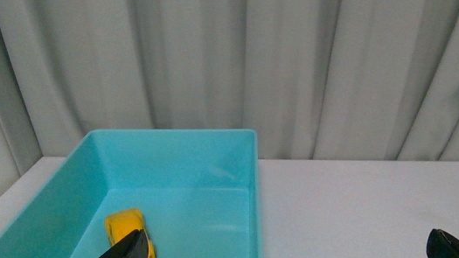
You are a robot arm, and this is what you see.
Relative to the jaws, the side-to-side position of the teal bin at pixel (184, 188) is 0.108 m left.
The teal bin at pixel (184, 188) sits 0.524 m from the camera.
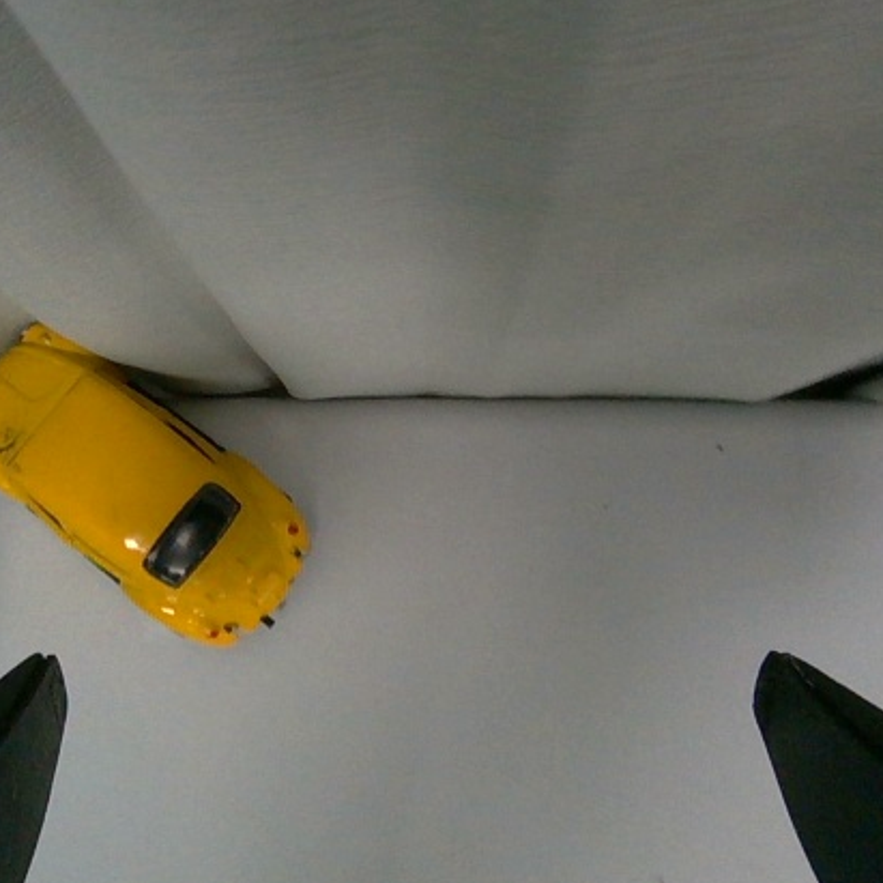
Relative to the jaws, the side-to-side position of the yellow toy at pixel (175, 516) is 0.044 m left.
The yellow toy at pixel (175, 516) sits 0.207 m from the camera.
